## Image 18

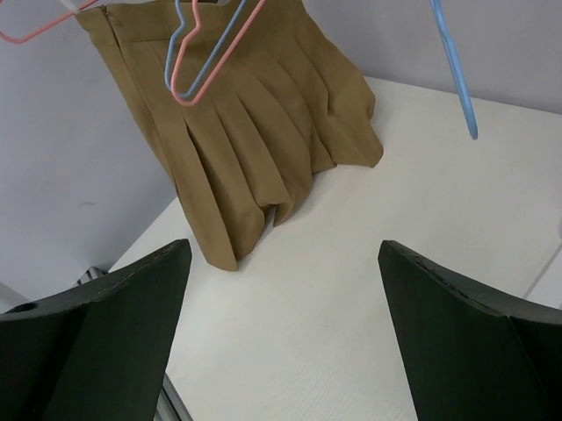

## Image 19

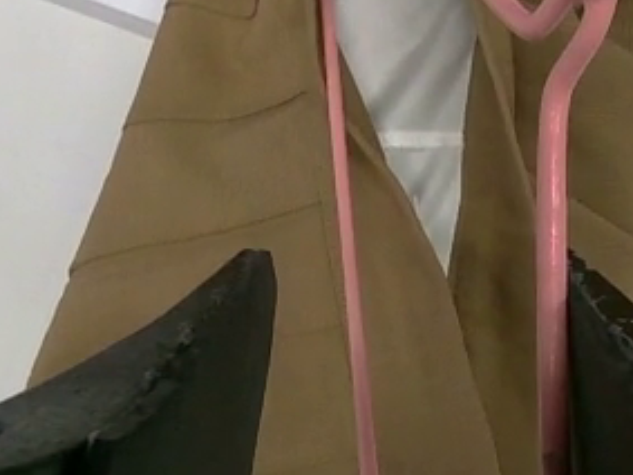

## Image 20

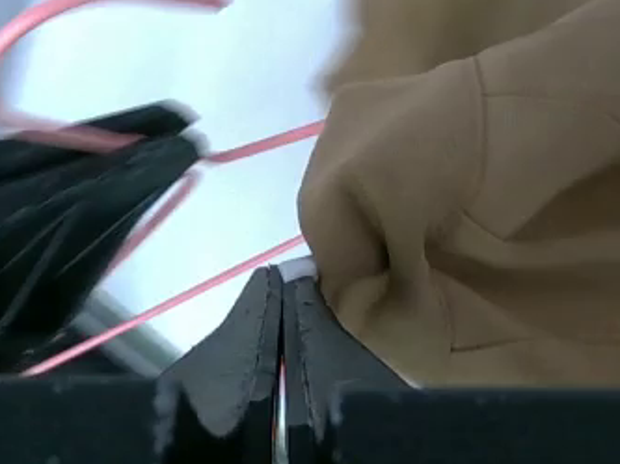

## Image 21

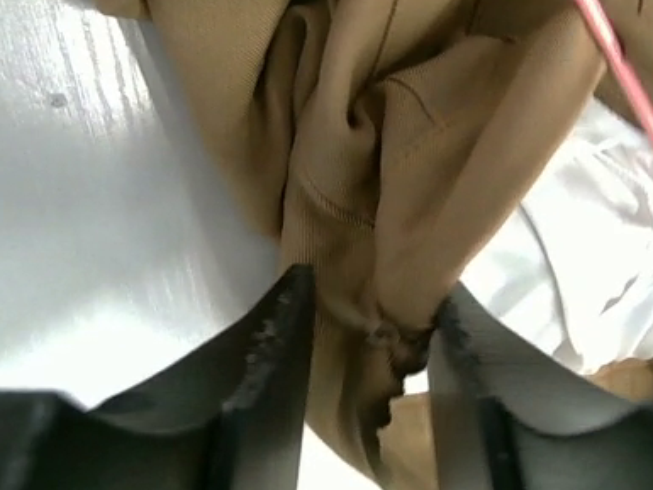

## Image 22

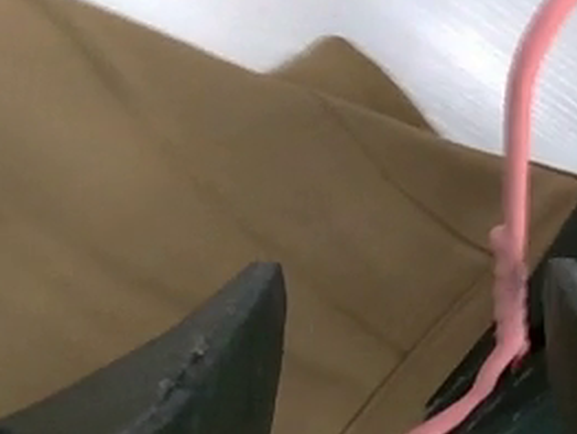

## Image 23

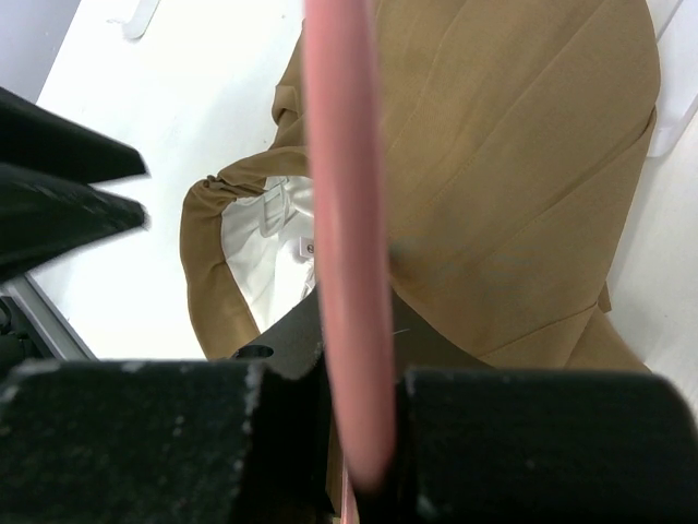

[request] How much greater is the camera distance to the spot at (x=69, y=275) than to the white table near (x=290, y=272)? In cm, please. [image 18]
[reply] about 25.2 cm
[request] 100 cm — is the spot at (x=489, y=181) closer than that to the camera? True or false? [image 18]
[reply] true
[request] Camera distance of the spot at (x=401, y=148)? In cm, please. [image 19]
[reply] about 29.8 cm
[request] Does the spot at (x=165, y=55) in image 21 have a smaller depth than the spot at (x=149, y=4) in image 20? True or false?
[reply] true
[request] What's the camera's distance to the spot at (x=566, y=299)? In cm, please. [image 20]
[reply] about 33.9 cm
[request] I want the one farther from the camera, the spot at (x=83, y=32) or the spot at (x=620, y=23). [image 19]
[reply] the spot at (x=83, y=32)
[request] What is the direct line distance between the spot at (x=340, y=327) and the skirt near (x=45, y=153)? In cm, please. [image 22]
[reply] about 9.8 cm
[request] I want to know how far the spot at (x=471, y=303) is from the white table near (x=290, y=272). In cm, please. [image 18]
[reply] about 50.9 cm
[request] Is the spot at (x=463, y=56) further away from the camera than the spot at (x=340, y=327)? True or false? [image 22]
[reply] true
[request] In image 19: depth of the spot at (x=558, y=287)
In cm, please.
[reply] about 13.5 cm
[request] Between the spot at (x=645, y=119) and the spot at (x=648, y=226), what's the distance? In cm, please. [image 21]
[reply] about 3.5 cm
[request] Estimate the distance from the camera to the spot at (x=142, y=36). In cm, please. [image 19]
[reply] about 38.9 cm
